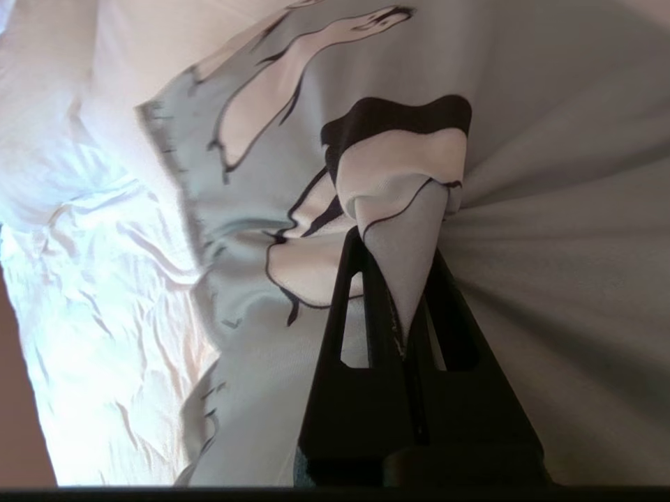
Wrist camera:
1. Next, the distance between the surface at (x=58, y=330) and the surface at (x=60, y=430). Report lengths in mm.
about 273 millimeters
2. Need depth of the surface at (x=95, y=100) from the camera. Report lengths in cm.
about 83.1 centimeters
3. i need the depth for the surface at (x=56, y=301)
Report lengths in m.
about 1.290 meters
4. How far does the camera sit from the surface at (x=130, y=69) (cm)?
about 71.5 centimeters
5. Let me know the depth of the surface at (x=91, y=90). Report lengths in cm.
about 83.6 centimeters
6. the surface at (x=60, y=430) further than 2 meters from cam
nope
